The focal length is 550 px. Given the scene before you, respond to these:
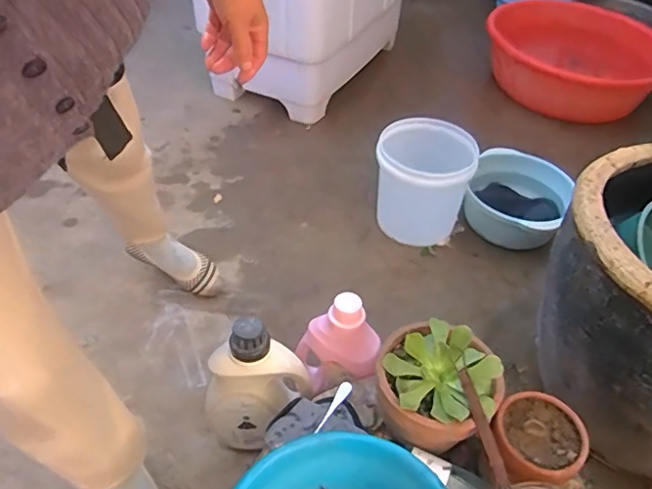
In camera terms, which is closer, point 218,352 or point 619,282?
point 619,282

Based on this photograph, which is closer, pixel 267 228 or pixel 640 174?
pixel 640 174

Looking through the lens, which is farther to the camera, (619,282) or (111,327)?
(111,327)

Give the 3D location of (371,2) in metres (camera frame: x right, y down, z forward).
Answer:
(0.165, -0.852, 1.933)

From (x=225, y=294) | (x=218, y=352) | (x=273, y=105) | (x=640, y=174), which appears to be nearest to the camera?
(x=218, y=352)

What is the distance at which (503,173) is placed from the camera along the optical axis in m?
1.618

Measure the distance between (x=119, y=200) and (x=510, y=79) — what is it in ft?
5.072

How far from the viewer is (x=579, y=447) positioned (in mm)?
728

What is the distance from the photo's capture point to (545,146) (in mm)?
1929

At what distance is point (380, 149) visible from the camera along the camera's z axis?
135.7cm

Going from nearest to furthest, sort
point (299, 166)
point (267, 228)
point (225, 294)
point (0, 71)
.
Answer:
1. point (0, 71)
2. point (225, 294)
3. point (267, 228)
4. point (299, 166)

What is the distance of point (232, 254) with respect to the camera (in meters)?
1.423

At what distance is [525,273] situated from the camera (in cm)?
138.7

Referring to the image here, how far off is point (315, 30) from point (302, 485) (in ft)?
4.206

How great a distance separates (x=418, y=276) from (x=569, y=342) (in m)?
0.552

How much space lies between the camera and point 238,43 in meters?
0.646

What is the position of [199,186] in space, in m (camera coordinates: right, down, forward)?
(-0.366, -0.170, 1.637)

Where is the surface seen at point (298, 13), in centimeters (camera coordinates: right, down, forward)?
(-7.3, -64.0, 153.5)

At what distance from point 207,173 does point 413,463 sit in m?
1.199

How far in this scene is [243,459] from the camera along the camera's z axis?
1000 millimetres

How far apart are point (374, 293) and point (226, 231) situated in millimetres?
455

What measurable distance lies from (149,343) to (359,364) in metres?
0.530

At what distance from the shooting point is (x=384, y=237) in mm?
1503
